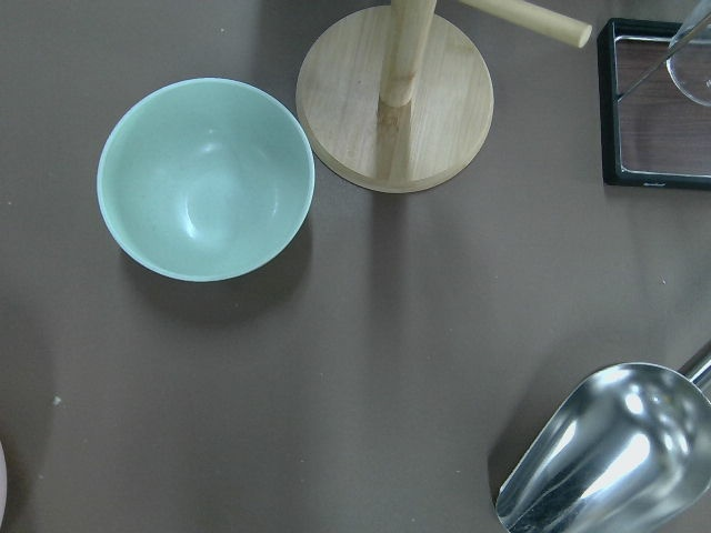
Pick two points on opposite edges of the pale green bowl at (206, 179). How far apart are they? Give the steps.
True size ≈ 13.4 cm
Edges: (97, 179), (314, 179)
Apparent size = 314 − 97 = 217 px
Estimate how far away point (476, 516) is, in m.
0.341
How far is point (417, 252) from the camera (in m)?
0.374
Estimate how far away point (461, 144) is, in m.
0.380
